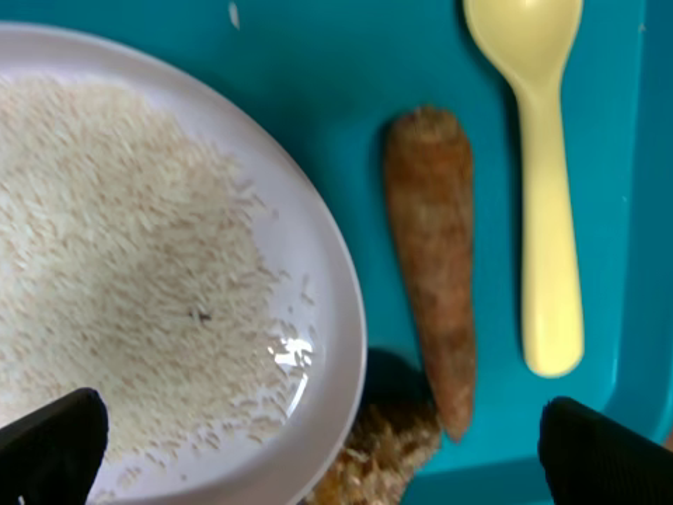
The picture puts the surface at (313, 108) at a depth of 14 cm.
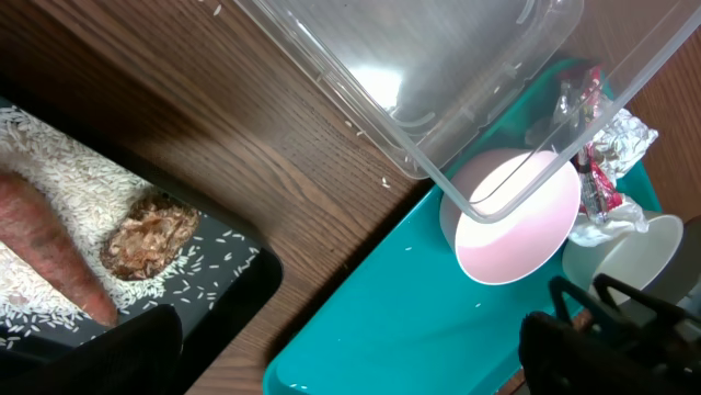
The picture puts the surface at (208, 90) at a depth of 22 cm.
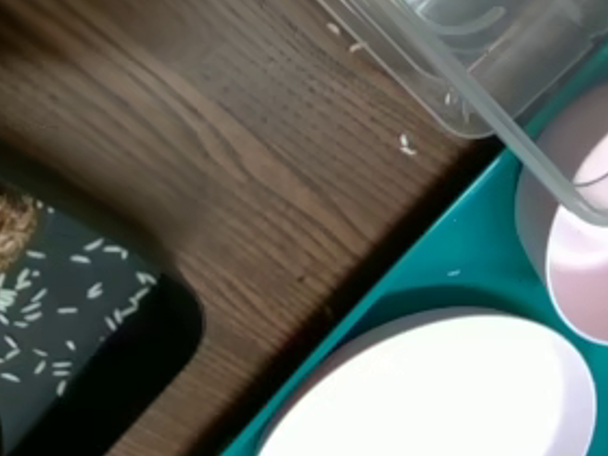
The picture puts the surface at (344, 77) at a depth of 26 cm.
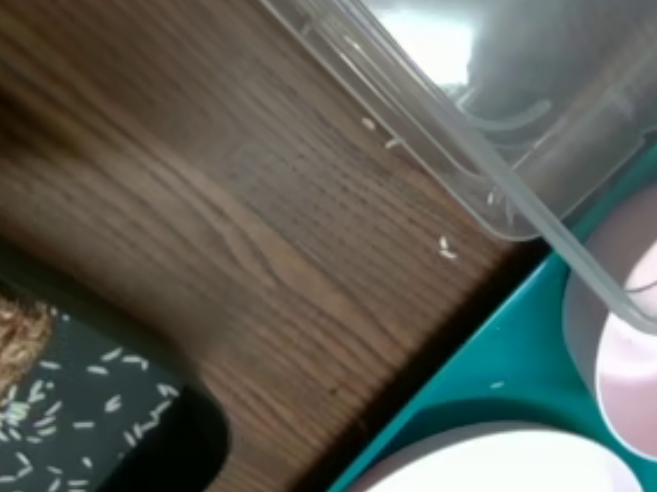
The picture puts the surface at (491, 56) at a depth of 26 cm.
